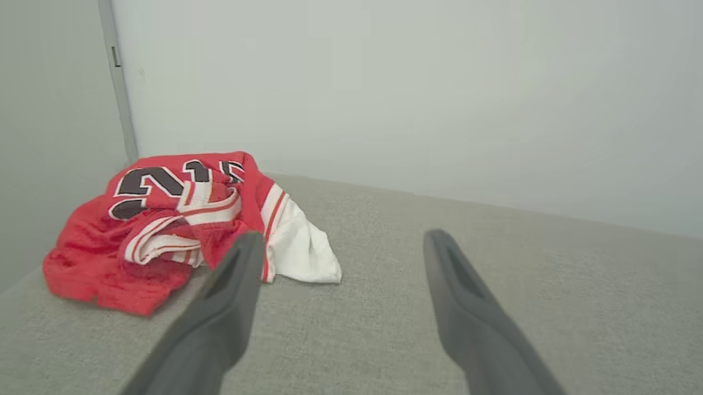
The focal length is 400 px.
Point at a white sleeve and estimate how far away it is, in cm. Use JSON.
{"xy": [300, 257], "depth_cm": 34.3}
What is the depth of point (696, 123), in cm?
59.9
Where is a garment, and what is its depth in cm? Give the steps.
Position in the image: (165, 220)
Edges: (49, 252), (302, 210)
Size in pixels = sqrt((302 - 49)^2 + (252 - 210)^2) = 256 px
Actual size: about 22.2 cm
Distance = focal length * actual size / size in pixels = 400 * 22.2 / 256 = 34.7 cm
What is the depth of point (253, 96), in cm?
72.2
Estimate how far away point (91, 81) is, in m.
0.679
